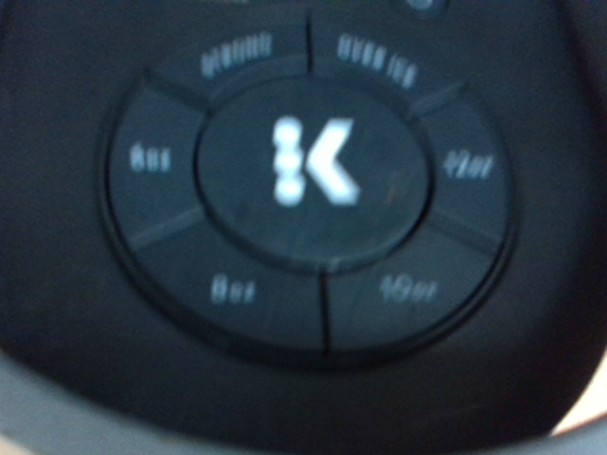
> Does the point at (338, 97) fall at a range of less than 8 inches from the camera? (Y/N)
Y
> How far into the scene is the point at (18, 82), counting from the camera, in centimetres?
9.6 centimetres
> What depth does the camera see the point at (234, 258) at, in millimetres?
90 millimetres
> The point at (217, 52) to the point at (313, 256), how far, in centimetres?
4.1 centimetres
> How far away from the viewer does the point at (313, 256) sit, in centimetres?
9.1 centimetres
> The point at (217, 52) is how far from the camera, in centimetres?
10.2 centimetres
